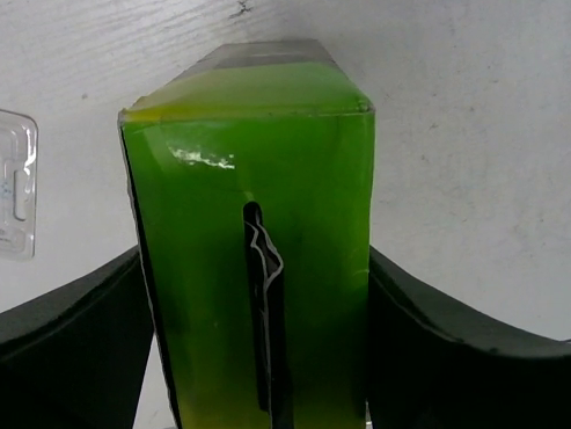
Of point (256,137) and point (529,347), nearest the camera position is point (529,347).
The actual distance between point (556,298) and point (529,347) is close to 315mm.
Measured from the camera, point (556,298) is 334mm away.
The nearer to the camera, of point (407,209) and point (170,174), is point (170,174).
Seen from the camera, of point (175,34) and point (392,222) the further one is point (392,222).
Measured in 3D, the distance from point (170,174) to point (256,137) is 20mm.
